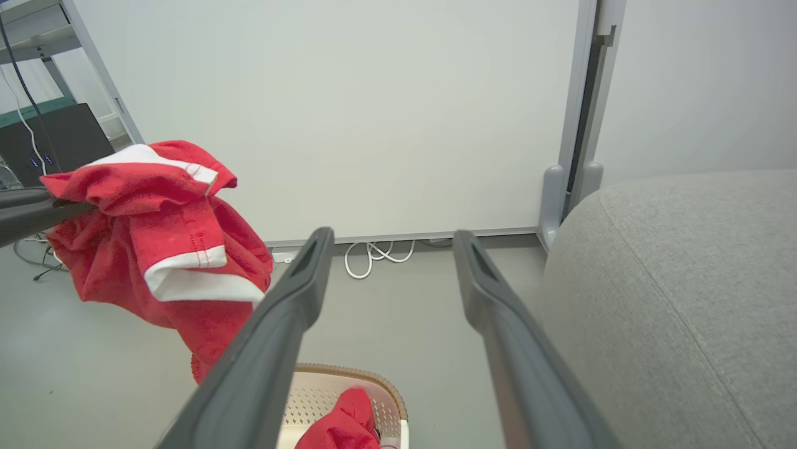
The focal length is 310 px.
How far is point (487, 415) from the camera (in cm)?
49.3
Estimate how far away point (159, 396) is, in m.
0.601
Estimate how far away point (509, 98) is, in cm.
59.8
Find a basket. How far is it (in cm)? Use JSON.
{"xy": [322, 381], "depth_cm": 43.9}
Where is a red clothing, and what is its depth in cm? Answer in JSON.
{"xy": [164, 256], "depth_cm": 16.9}
